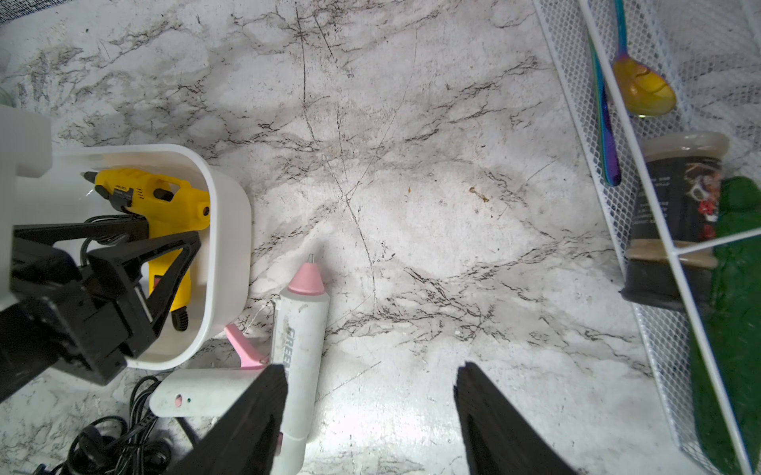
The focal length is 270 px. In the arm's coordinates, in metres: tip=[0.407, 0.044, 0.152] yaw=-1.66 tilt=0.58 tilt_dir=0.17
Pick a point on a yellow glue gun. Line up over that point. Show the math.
Yellow glue gun: at (175, 208)
Spot straight below the gripper: (400, 310)
Error right in the picture: about -0.192 m
Error up in the picture: about 0.081 m
Picture right, in the arm's axes = (cos(yaw), sin(yaw)) = (cos(-1.66), sin(-1.66)) = (-0.089, -0.996)
Picture up, in the arm's axes = (-sin(yaw), cos(yaw)) = (0.996, -0.089)
Move = error right * picture right + error up * picture up = -0.192 * (-0.089, -0.996) + 0.081 * (0.996, -0.089) = (0.098, 0.184) m
New position = tip + move = (0.407, 0.044) + (0.098, 0.184) = (0.505, 0.228) m
Distance to move = sqrt(0.098^2 + 0.184^2) = 0.208 m
Lined up before the move (within 0.02 m)? 0.208 >= 0.02, so no
